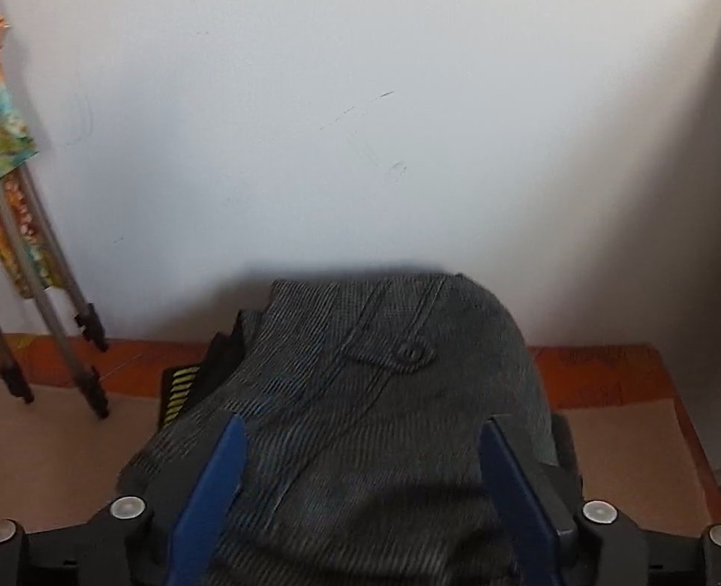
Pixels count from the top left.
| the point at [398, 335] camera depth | 31.5 cm. |
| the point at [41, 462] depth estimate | 32.8 cm. |
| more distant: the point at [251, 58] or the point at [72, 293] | The point at [72, 293]. |
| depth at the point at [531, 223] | 34.5 cm. |
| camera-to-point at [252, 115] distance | 31.0 cm. |
